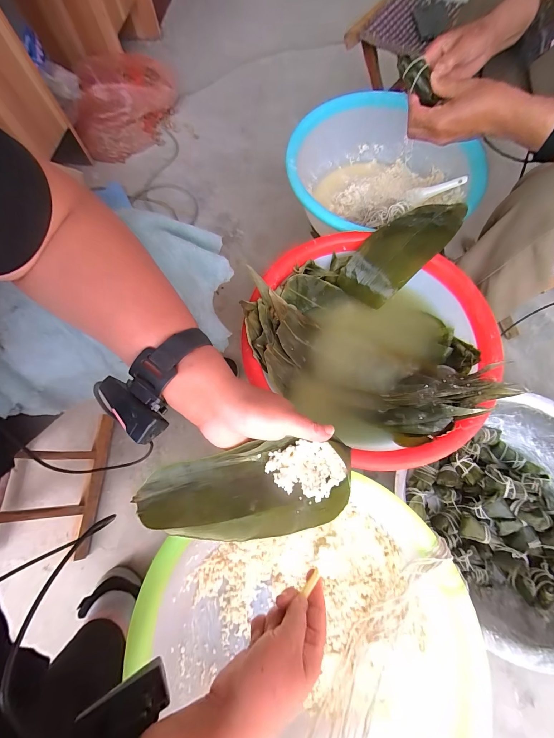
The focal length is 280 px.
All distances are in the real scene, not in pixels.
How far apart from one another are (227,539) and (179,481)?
0.073 m

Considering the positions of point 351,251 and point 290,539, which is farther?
point 351,251

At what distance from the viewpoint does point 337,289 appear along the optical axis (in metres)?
0.500

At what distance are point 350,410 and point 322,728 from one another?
0.370 meters

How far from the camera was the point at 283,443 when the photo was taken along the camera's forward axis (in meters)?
0.309

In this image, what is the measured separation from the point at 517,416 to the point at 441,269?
410 mm

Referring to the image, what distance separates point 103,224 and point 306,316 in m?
0.316

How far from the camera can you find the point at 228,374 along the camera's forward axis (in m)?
0.261

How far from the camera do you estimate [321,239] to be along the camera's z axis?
457mm

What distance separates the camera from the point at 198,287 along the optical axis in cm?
36.6

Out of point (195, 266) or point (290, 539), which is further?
point (290, 539)

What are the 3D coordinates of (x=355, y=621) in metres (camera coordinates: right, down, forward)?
(0.097, 0.314, 0.354)

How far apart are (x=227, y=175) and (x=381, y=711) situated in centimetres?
134.5

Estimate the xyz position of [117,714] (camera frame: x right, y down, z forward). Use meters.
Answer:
(-0.129, 0.281, 0.231)

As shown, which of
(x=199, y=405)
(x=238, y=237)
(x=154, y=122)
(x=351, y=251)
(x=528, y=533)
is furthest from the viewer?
(x=154, y=122)

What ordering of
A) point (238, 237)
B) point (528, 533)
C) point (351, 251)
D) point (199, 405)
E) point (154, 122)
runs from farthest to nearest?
1. point (154, 122)
2. point (238, 237)
3. point (528, 533)
4. point (351, 251)
5. point (199, 405)

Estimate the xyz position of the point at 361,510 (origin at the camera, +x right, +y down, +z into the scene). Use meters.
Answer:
(0.114, 0.191, 0.384)

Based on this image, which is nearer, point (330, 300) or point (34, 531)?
point (330, 300)

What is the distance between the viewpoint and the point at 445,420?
376mm

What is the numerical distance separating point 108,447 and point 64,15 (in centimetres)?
153.2

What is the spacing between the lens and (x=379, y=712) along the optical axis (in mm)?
327

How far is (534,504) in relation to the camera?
21.99 inches

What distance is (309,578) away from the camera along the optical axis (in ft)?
1.042
